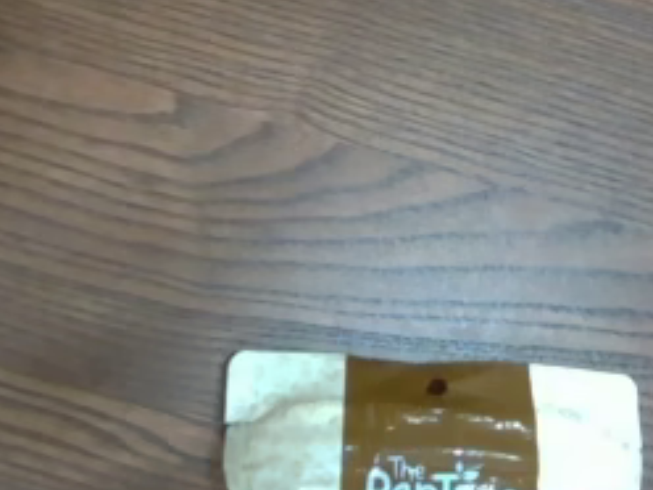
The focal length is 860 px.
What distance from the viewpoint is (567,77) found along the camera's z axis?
36.1 cm

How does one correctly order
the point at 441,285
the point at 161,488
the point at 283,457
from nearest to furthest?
1. the point at 283,457
2. the point at 161,488
3. the point at 441,285

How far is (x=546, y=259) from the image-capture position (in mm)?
348

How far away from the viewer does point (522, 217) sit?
0.350 meters

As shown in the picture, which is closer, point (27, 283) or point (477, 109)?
point (27, 283)

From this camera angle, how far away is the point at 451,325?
1.115ft

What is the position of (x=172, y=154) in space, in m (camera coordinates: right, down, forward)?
(-0.061, -0.036, 0.340)

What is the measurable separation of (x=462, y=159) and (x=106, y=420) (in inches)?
6.86

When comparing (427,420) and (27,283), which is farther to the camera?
(27,283)

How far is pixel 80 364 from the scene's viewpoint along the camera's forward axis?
32.3 centimetres

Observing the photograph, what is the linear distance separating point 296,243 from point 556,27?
14.3 cm

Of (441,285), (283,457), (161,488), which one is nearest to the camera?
(283,457)

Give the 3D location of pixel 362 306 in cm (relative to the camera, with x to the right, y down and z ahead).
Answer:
(1.4, 2.5, 33.7)

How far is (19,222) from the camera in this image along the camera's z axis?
330 mm

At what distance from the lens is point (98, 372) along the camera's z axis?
0.323m

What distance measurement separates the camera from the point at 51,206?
332 mm

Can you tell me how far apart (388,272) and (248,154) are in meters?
0.073

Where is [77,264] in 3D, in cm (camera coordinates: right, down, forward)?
(-9.7, 0.8, 32.9)

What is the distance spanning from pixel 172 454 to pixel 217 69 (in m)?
0.153

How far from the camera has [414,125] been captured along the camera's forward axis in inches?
13.84

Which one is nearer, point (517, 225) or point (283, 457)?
point (283, 457)

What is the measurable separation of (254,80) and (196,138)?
1.32 inches

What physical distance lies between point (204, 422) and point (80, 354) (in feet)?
0.178
